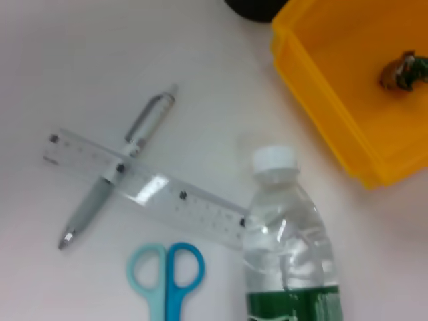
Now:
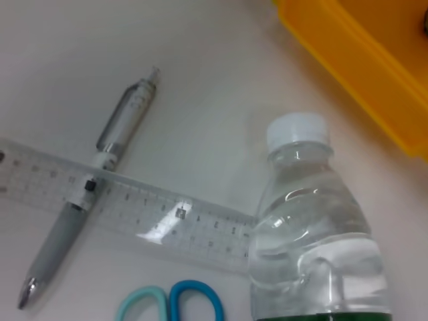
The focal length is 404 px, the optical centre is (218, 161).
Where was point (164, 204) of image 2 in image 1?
[172, 187]
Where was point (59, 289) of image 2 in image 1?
[90, 238]
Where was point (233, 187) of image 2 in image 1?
[223, 181]
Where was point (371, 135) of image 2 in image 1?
[327, 156]
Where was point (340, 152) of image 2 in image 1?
[303, 166]
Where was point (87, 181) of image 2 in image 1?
[118, 164]
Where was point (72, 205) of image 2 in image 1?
[104, 179]
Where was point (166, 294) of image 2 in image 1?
[166, 250]
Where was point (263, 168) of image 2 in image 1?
[246, 171]
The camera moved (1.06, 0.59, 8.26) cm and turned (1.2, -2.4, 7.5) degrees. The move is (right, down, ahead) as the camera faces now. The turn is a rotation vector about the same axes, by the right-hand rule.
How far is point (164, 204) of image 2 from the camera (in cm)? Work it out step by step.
Match in image 1: (172, 187)
Lens distortion: small
With the camera's turn undone = (172, 187) rotated by (-1.2, 2.4, -7.5) degrees = (193, 200)
Shift in x = 193 - 164 = 29 px
Pixels from centre = 193 - 218 = -25 px
Depth = (focal length × move right - pixels from centre × move ahead) / shift = (404 × 1.06 - (-25) × 8.26) / 29 = (428.24 - (-206.5)) / 29 = 634.74 / 29 = 21.9 cm
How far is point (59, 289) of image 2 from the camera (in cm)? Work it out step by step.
Match in image 1: (90, 238)
Lens distortion: small
With the camera's turn undone = (90, 238) rotated by (-1.2, 2.4, -7.5) degrees = (119, 261)
Shift in x = 119 - 59 = 60 px
Pixels from centre = 119 - 218 = -99 px
Depth = (focal length × move right - pixels from centre × move ahead) / shift = (404 × 1.06 - (-99) × 8.26) / 60 = (428.24 - (-817.74)) / 60 = 1245.98 / 60 = 20.8 cm
